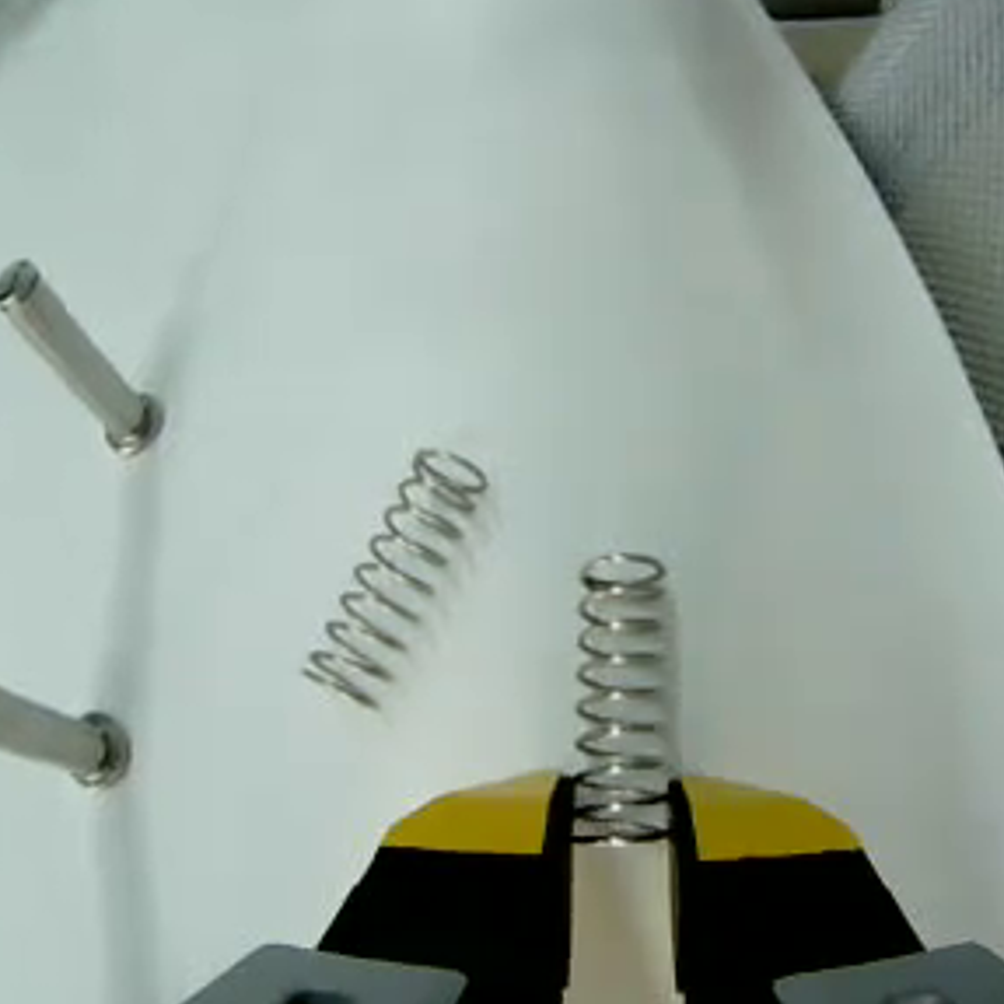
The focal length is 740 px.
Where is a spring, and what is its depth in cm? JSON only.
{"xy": [620, 606], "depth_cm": 13.8}
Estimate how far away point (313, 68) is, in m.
0.239
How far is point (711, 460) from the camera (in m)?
0.154
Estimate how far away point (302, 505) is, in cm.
15.0
